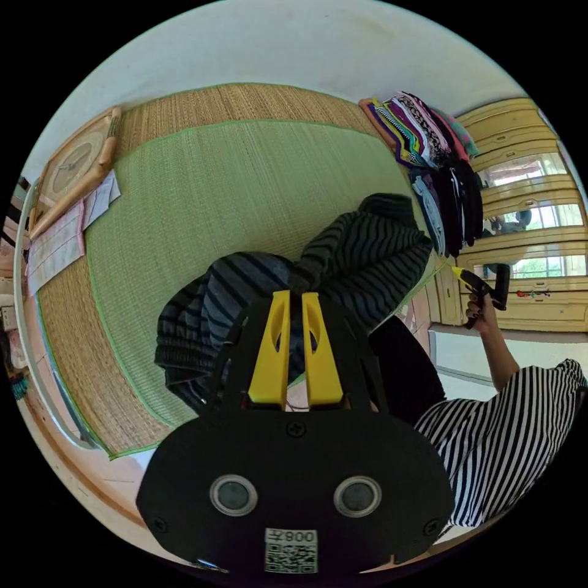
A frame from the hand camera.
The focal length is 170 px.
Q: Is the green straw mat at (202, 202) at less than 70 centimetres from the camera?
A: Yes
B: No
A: A
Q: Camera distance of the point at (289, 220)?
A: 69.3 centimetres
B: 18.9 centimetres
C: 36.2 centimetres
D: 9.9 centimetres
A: C
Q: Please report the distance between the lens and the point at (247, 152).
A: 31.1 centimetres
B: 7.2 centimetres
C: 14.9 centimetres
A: A
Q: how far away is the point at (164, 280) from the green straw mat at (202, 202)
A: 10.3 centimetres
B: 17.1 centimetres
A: B
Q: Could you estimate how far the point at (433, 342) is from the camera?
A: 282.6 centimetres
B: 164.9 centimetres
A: B
